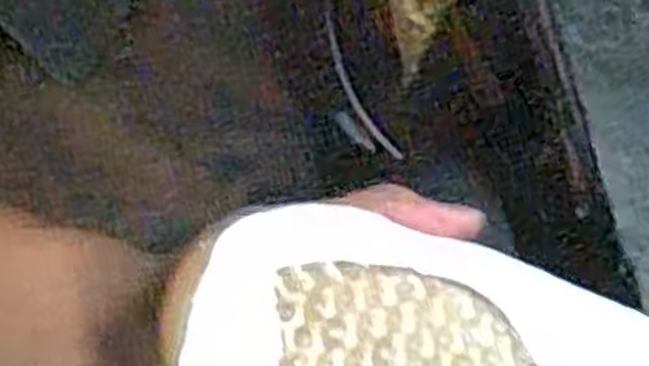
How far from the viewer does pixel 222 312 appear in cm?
28.5

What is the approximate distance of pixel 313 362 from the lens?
1.015ft

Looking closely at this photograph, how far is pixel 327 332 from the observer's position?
31.3 centimetres

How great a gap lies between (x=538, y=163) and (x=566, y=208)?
0.087 feet

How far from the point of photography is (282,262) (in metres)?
0.304

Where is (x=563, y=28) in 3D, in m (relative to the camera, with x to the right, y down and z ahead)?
(0.123, -0.079, 0.512)

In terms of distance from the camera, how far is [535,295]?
0.336m

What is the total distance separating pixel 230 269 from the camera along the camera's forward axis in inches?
11.30

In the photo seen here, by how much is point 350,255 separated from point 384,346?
0.033 meters

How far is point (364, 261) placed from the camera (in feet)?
1.049

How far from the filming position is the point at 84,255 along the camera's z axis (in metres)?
0.350

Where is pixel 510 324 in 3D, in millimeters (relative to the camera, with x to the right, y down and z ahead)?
(65, 50, 342)

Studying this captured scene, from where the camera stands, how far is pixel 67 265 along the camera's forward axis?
1.146 feet

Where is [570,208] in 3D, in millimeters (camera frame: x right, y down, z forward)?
(124, 13, 495)
